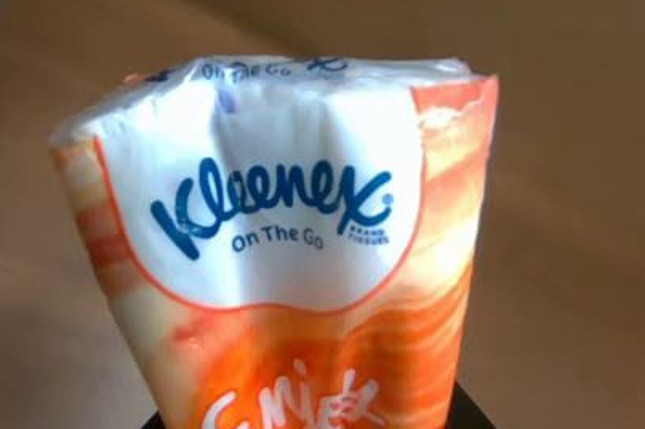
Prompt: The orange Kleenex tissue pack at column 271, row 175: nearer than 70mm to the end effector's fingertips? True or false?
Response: true

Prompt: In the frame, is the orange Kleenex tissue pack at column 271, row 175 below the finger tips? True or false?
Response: false

